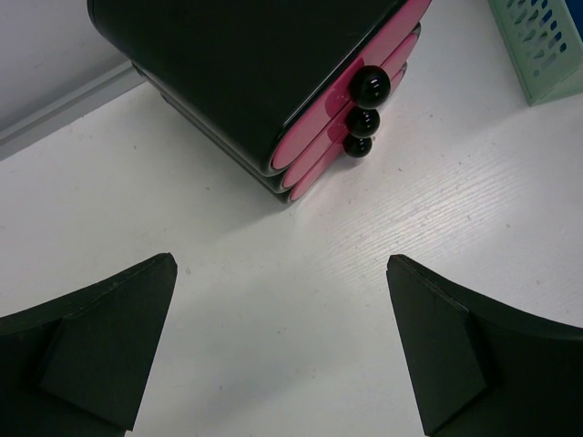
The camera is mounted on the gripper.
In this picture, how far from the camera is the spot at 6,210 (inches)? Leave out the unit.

17.1

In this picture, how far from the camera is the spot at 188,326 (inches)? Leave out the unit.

15.5

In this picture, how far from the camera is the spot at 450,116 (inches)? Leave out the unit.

15.7

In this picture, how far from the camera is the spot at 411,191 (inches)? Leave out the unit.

15.4

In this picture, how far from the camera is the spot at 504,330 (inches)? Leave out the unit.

2.8

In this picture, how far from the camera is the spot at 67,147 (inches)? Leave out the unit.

17.2

